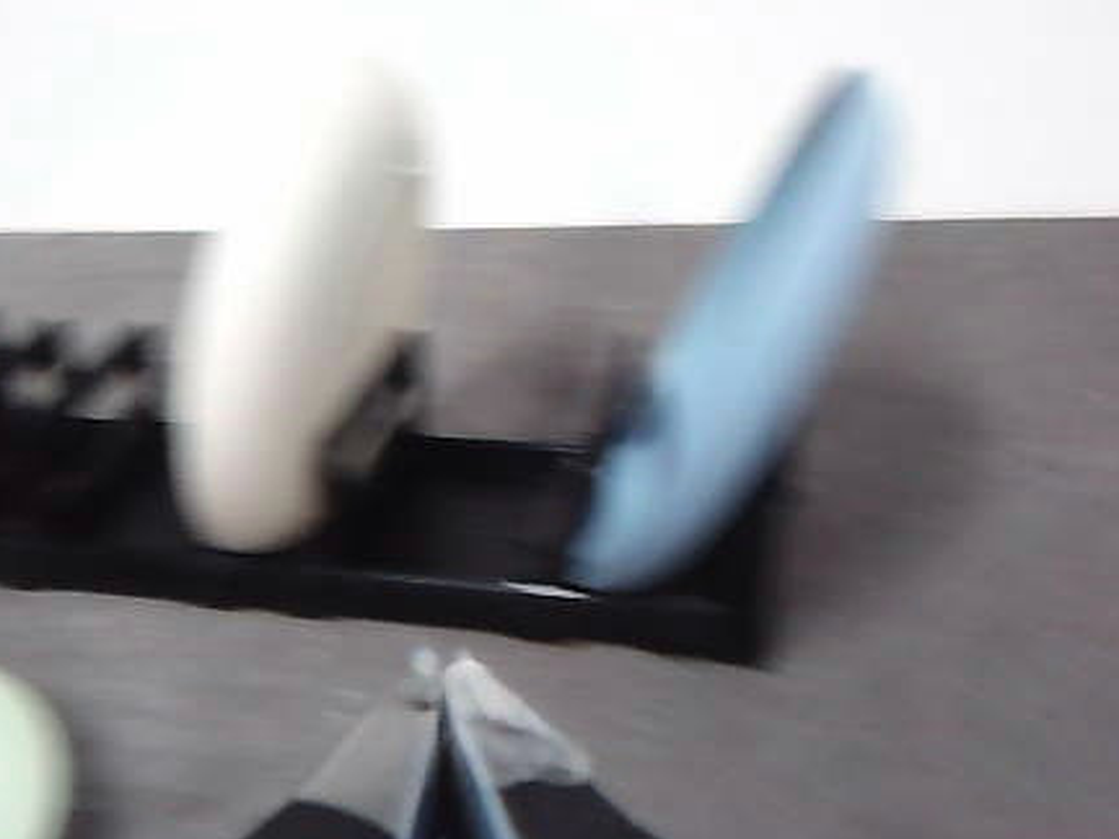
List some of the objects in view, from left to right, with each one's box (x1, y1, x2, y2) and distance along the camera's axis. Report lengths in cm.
1. white plate: [171, 60, 425, 552], 39.6 cm
2. blue plate: [567, 75, 886, 590], 34.4 cm

